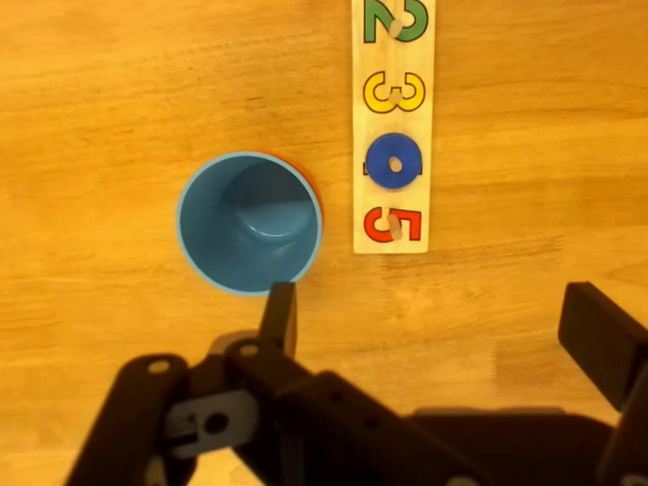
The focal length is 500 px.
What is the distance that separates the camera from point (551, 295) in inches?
14.67

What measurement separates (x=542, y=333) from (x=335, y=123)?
22.8 centimetres

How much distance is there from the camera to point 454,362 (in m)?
0.39

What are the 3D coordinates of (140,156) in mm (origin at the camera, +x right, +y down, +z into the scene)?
(-136, -64, 372)

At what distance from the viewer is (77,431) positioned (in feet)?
1.42

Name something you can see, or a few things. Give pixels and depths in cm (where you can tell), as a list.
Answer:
- blue ring [393, 161]
- empty light blue cup [248, 222]: 37.6 cm

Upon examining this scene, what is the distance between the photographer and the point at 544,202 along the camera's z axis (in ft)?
1.17

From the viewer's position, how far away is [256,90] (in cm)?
35.4

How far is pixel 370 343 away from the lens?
39.3 cm

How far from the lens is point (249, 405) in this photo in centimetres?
11.0

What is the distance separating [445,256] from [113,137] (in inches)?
10.29

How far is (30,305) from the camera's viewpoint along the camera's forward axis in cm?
40.8

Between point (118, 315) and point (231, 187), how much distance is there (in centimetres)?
14.5

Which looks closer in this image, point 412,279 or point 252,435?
point 252,435

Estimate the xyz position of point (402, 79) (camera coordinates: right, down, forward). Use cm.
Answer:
(5.4, -11.2, 33.6)

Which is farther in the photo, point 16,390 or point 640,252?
point 16,390

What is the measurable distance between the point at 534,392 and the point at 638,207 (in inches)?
6.44

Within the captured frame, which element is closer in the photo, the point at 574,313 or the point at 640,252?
the point at 574,313
